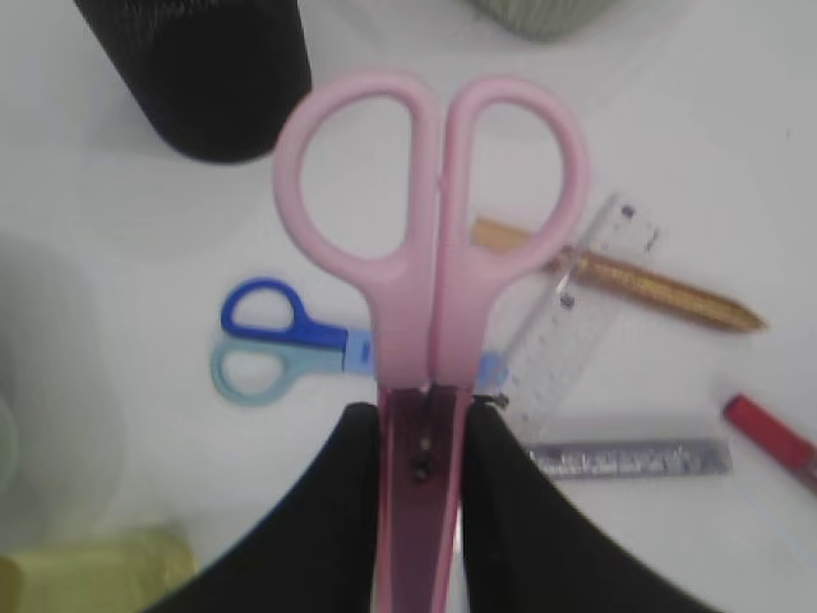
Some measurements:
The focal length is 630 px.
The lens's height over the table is 260 mm.
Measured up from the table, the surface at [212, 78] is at 59 mm.
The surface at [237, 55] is 65 mm above the table.
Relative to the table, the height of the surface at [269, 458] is 0 mm.
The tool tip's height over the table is 135 mm.
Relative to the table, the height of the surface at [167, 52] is 74 mm.
